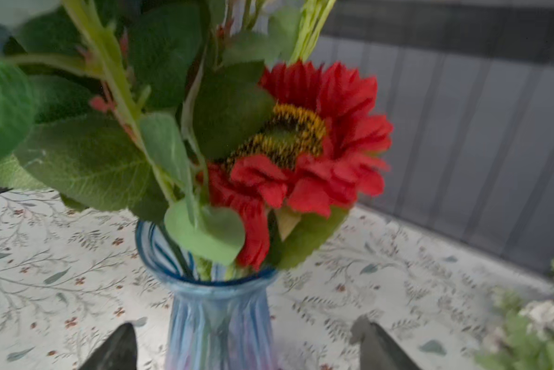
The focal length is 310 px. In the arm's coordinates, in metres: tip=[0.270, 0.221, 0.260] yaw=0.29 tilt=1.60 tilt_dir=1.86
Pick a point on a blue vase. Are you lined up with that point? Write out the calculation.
Blue vase: at (203, 338)
Where the gripper would land if lowered straight down: below the picture
Offset right in the picture ≈ -0.023 m
Offset up in the picture ≈ 0.074 m
Picture right, in the arm's axes = (cos(yaw), sin(yaw)) = (cos(0.29), sin(0.29)) = (0.958, 0.286)
Picture up, in the arm's axes = (-sin(yaw), cos(yaw)) = (-0.286, 0.958)
Move = offset right × picture right + offset up × picture up = -0.023 × (0.958, 0.286) + 0.074 × (-0.286, 0.958) = (-0.043, 0.064) m
Goal = tip + move = (0.270, 0.221) + (-0.043, 0.064) = (0.227, 0.285) m
Length of the move = √((-0.043)² + 0.064²) = 0.077 m
Lined up (within 0.02 m)? 0.077 ≥ 0.02, so no
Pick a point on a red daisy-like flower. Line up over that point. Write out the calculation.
Red daisy-like flower: at (308, 163)
Where the gripper would land if lowered straight down: below the picture
Offset right in the picture ≈ 0.023 m
Offset up in the picture ≈ 0.046 m
Picture right, in the arm's axes = (cos(yaw), sin(yaw)) = (cos(0.29), sin(0.29)) = (0.958, 0.286)
Picture up, in the arm's axes = (-sin(yaw), cos(yaw)) = (-0.286, 0.958)
Move = offset right × picture right + offset up × picture up = 0.023 × (0.958, 0.286) + 0.046 × (-0.286, 0.958) = (0.009, 0.051) m
Goal = tip + move = (0.270, 0.221) + (0.009, 0.051) = (0.279, 0.272) m
Length of the move = √(0.009² + 0.051²) = 0.052 m
Lined up before the move (within 0.02 m)? 0.052 ≥ 0.02, so no
